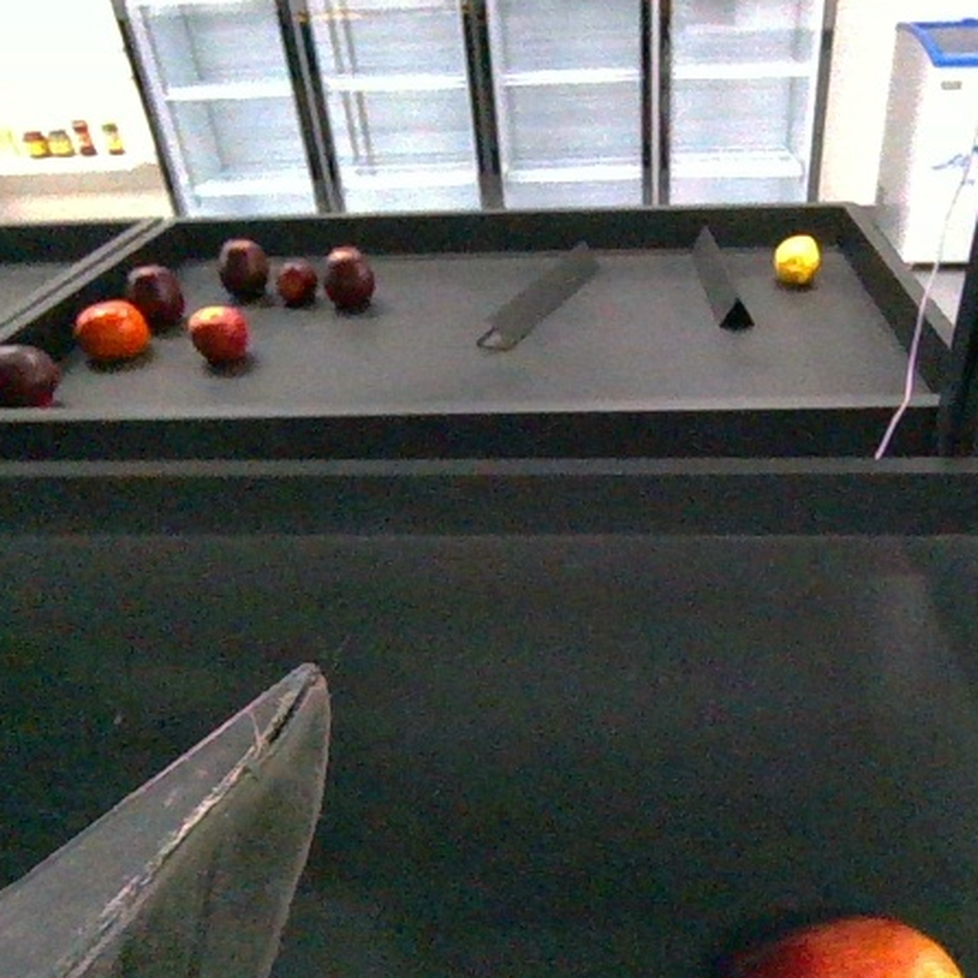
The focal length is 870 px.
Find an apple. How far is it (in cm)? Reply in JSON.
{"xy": [222, 324], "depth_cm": 109.3}
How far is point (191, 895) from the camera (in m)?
0.07
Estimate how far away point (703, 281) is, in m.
1.32
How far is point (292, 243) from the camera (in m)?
1.43
